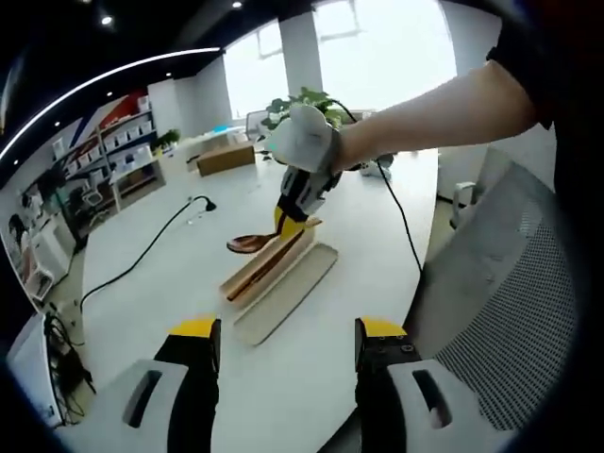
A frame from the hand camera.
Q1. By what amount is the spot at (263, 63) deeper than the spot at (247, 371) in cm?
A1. Approximately 251.3 centimeters.

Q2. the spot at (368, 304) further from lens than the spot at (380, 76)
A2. No.

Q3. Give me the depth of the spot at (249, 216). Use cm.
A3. Approximately 54.6 centimeters.

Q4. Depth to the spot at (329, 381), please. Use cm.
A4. Approximately 19.7 centimeters.

